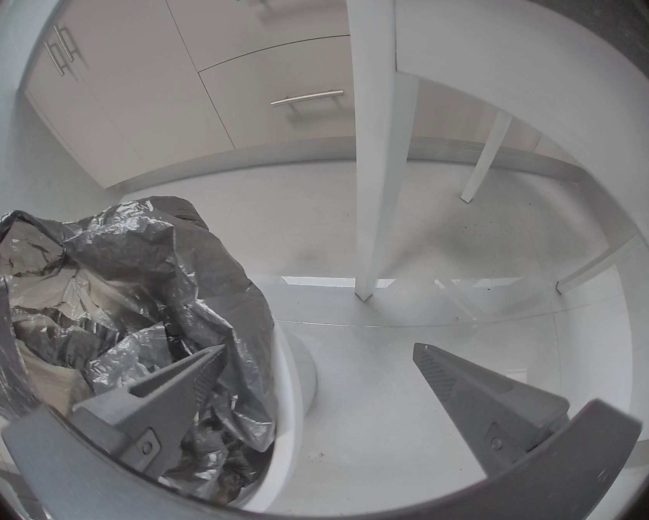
Q1. Distance of the spot at (471, 333) from camera < 14 cm?
A1. No

Q2. Distance of the spot at (271, 208) from camera < 100 cm?
A2. Yes

Q3. Distance of the spot at (289, 129) from camera < 20 cm?
A3. No

Q4. Distance of the spot at (186, 93) from camera < 70 cm?
A4. Yes

Q5. Distance of the spot at (290, 418) from camera < 7.1 cm?
A5. No

Q6. Distance of the spot at (284, 425) from camera < 20 cm?
A6. Yes

Q7. Check whether the distance from the camera to the spot at (354, 140) exceeds 29 cm.
A7. Yes

Q8. Distance, the spot at (186, 93) to the spot at (284, 425)?
A8. 60.5 cm

